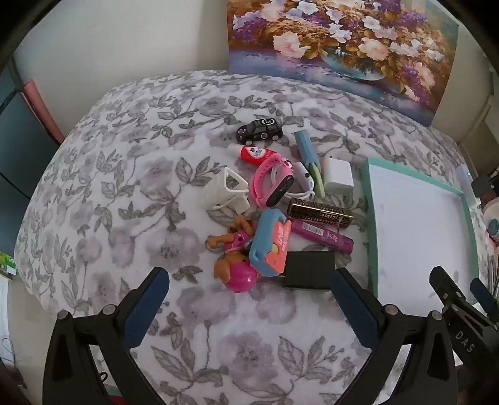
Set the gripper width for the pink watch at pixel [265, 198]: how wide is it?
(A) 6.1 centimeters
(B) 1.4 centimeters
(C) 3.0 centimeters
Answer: A
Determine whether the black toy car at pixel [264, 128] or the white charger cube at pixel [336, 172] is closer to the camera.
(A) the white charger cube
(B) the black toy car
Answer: A
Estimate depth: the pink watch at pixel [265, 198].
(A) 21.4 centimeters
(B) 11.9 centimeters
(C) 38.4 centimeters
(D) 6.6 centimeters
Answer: A
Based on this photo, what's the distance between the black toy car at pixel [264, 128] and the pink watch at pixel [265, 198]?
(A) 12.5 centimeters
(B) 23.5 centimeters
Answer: A
